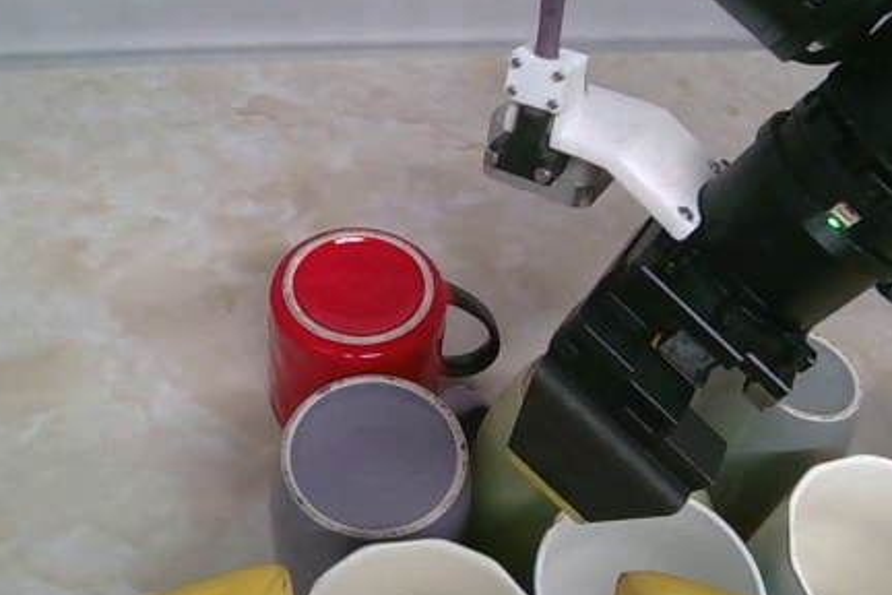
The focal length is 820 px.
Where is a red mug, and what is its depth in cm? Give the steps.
Pixel: (360, 300)
Edges: (270, 336), (465, 292)
Apparent span = √((465 - 270)² + (336 - 292)²) = 200 px
Real span ≈ 9.7 cm
Depth = focal length · real span / apparent span = 820 · 9.7 / 200 = 39.8 cm
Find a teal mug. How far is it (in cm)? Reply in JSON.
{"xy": [694, 544], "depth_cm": 30.2}
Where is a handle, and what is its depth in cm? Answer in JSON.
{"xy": [473, 362], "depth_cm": 44.0}
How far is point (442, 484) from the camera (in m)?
0.314
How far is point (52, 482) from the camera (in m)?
0.385
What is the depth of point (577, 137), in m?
0.252
